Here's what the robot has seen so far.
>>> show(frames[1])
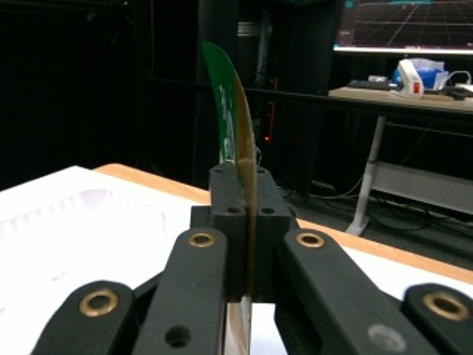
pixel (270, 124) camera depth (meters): 2.1
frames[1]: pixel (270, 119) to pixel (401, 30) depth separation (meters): 0.6
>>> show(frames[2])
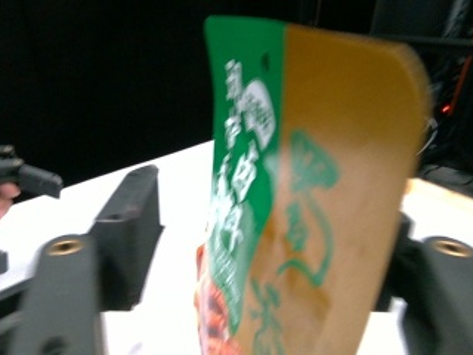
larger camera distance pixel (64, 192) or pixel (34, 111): pixel (34, 111)
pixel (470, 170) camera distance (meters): 1.7
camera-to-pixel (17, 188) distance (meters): 0.3
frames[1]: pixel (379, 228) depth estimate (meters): 1.8
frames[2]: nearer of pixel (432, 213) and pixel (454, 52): pixel (432, 213)
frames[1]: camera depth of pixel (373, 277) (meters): 0.4
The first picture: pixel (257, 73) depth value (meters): 2.0
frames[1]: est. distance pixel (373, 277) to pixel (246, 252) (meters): 0.4
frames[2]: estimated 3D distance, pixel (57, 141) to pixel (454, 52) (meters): 1.2
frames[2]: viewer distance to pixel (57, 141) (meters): 1.0
